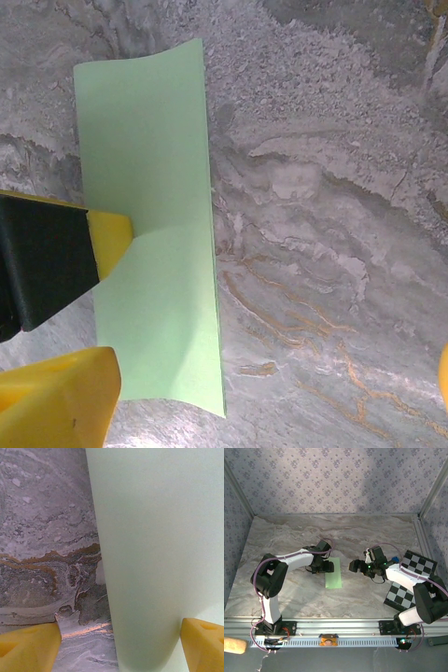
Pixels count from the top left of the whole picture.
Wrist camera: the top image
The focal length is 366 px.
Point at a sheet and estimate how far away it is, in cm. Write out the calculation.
Pixel: (152, 232)
Edges: (138, 58), (159, 398)
Size in the image = √((159 − 138)² + (398 − 58)²) = 341 px
Real size ≈ 20.6 cm
Depth = focal length × real size ÷ size in the image = 366 × 20.6 ÷ 341 = 22.1 cm
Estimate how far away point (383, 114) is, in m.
0.131
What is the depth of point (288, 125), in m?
0.154
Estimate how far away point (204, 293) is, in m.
0.194
